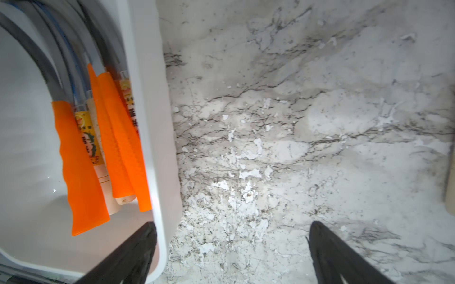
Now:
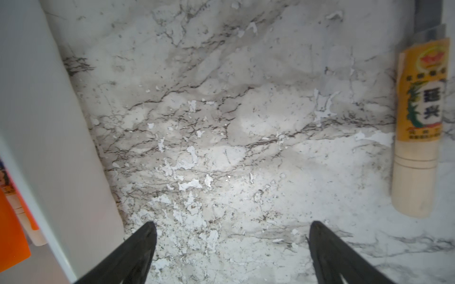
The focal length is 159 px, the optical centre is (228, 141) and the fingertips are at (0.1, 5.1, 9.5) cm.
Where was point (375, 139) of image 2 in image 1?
[432, 147]
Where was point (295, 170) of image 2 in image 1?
[352, 168]
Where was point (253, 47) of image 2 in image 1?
[330, 57]
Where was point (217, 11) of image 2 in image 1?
[304, 26]
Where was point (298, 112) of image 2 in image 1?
[363, 116]
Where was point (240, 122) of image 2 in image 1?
[308, 121]
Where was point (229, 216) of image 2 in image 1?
[281, 207]
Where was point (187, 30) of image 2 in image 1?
[275, 39]
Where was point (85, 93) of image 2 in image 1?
[172, 84]
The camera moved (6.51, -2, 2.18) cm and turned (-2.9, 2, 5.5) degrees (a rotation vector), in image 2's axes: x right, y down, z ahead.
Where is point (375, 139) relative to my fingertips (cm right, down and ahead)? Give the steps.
Same point in image 1: (432, 147)
Lens distortion: small
Corrected for the turn = (432, 147) rotated by (2.9, -2, -5.5) degrees = (418, 120)
Shift in x = 418 - 375 = 43 px
Pixels from centre = 418 - 228 = 190 px
Depth = (focal length * move right - pixels from centre * move ahead) / shift = (159 * 6.51 - 190 * 2.18) / 43 = (1035.09 - 414.2) / 43 = 620.89 / 43 = 14.4 cm
Right of the camera = (x - centre x) * depth / focal length = (375 - 228) * 14.4 / 159 = 13.3 cm
Down from the camera = (y - centre y) * depth / focal length = (139 - 141) * 14.4 / 159 = -0.2 cm
From the fingertips = (right, down, depth) - fingertips = (13.3, -0.2, 14.4) - (0.1, 5.1, 9.5) = (13.2, -5.3, 4.9) cm
Would closing now pinch that exact spot? no
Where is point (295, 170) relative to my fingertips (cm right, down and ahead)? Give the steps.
Same point in image 1: (352, 168)
Lens distortion: small
Corrected for the turn = (352, 168) rotated by (2.9, -2, -5.5) degrees = (344, 148)
Shift in x = 344 - 295 = 49 px
Pixels from centre = 344 - 228 = 116 px
Depth = (focal length * move right - pixels from centre * move ahead) / shift = (159 * 6.51 - 116 * 2.18) / 49 = (1035.09 - 252.88) / 49 = 782.21 / 49 = 16.0 cm
Right of the camera ≈ 6.8 cm
Down from the camera ≈ 2.7 cm
From the fingertips = (right, down, depth) - fingertips = (6.8, 2.7, 16.0) - (0.1, 5.1, 9.5) = (6.7, -2.4, 6.5) cm
Would closing now pinch that exact spot? no
